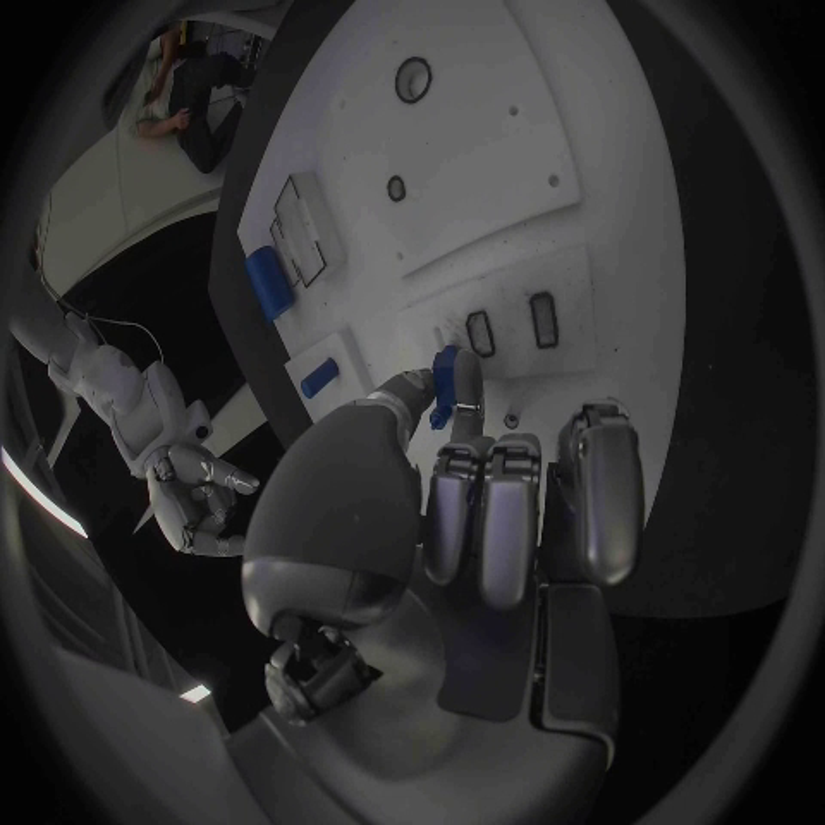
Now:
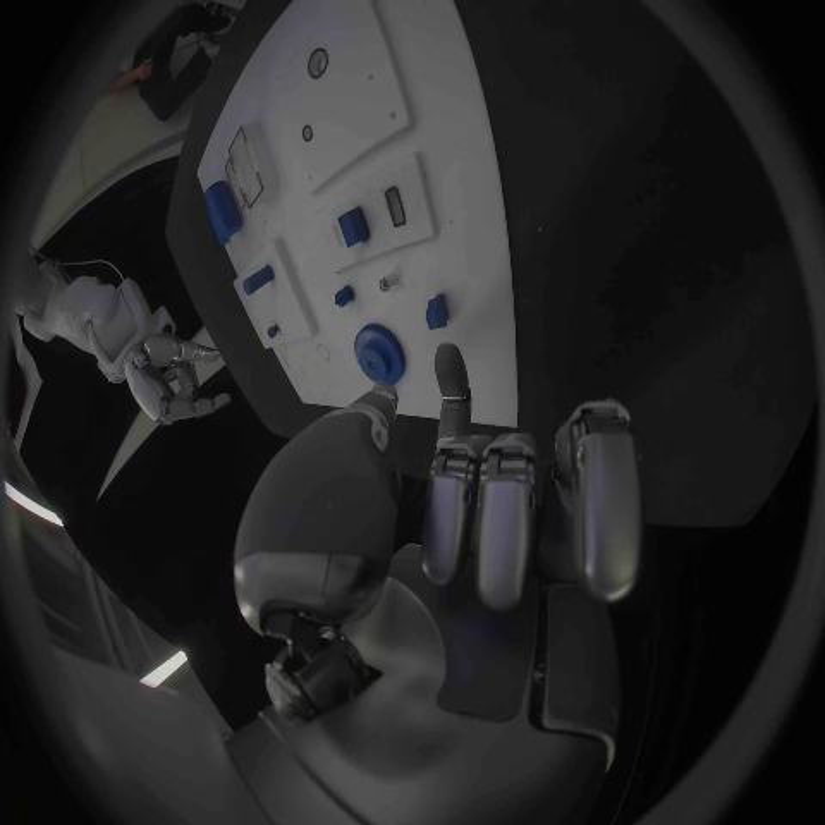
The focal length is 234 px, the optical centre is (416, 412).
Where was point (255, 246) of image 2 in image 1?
[313, 332]
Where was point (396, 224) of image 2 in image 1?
[541, 344]
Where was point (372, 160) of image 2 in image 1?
[504, 242]
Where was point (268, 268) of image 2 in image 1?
[332, 363]
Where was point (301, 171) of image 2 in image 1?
[382, 243]
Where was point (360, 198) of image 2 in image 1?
[485, 298]
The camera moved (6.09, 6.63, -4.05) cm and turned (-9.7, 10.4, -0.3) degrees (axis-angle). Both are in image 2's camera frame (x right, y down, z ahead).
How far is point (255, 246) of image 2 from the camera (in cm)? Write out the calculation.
Match in image 1: (313, 332)
Lens distortion: too large to triangulate
Depth ≈ 23.5 cm
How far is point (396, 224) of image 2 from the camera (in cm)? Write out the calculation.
Match in image 1: (541, 344)
Lens distortion: too large to triangulate
Depth ≈ 15.4 cm
